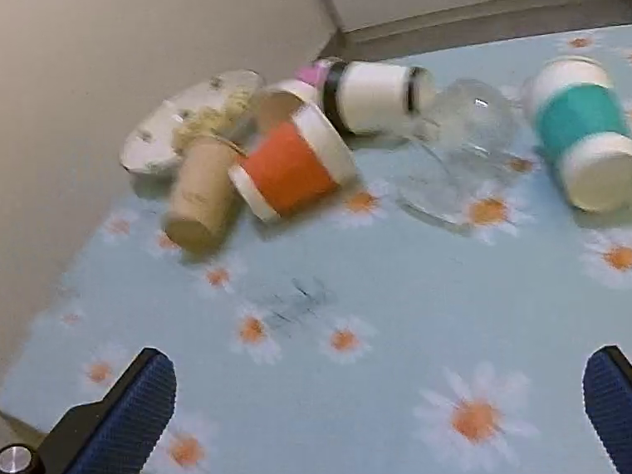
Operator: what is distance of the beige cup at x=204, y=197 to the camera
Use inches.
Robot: 16.4 inches
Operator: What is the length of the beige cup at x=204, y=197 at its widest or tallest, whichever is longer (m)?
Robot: 0.106 metres
